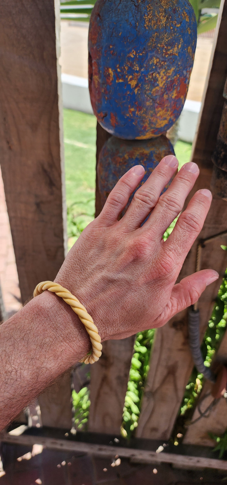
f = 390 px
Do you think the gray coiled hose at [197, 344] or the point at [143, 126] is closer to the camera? The point at [143, 126]
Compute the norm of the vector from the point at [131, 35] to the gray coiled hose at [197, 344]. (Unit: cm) 46.2 cm
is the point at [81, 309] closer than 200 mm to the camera No
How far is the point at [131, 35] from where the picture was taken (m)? 0.350 m
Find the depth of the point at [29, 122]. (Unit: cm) 49.4 cm
